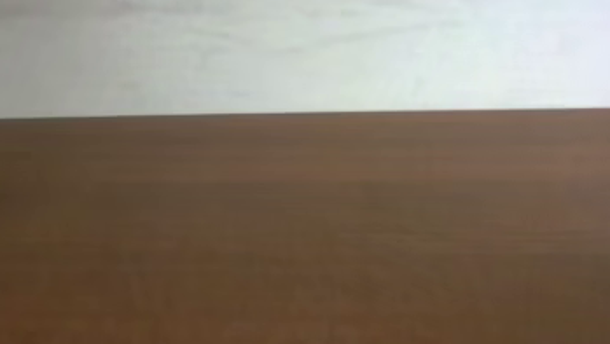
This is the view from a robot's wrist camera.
[INFO] closest between point (409, 196) and point (574, 119): Point (409, 196).
[INFO] Distance (point (574, 119), point (151, 6)): 44.6 centimeters.
[INFO] measured depth of point (460, 187): 49.9 centimeters.
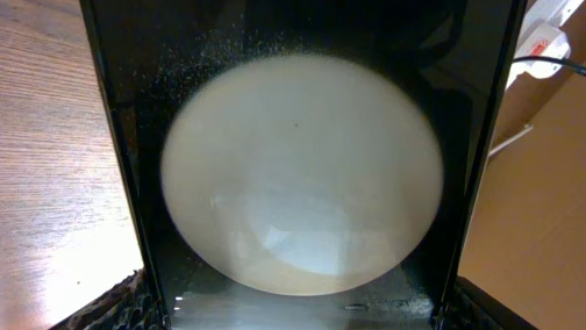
[INFO] Distance (point (102, 31), point (163, 227)): 4.0 centimeters.
[INFO] measured depth of point (97, 307): 7.4 centimeters.
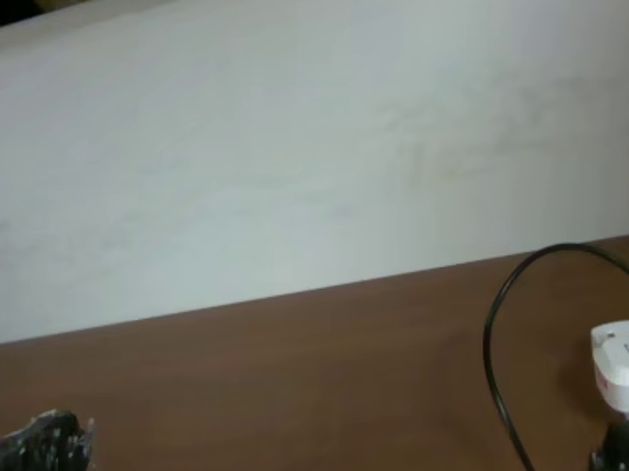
[INFO] Distance (point (15, 27), point (304, 204)): 37.5 centimeters.
[INFO] measured depth of point (185, 130): 63.6 centimeters.
